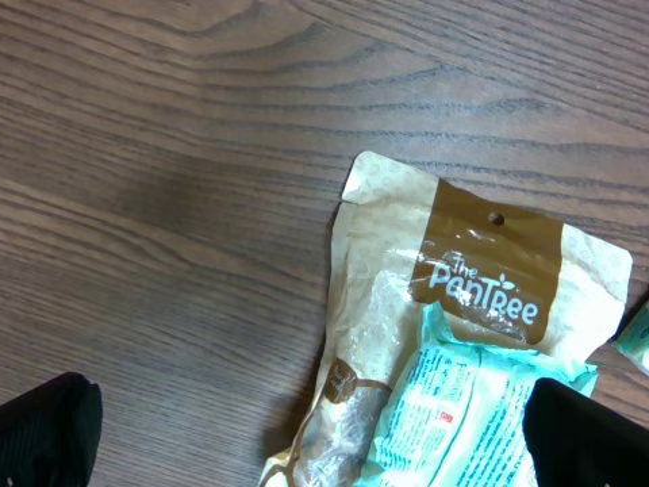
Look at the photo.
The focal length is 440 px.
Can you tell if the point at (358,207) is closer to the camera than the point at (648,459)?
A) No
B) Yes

A

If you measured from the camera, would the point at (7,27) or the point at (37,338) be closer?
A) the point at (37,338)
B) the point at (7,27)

B

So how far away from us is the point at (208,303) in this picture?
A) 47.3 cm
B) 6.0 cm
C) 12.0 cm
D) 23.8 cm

D

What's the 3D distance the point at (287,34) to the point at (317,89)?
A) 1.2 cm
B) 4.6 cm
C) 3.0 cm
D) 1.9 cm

C

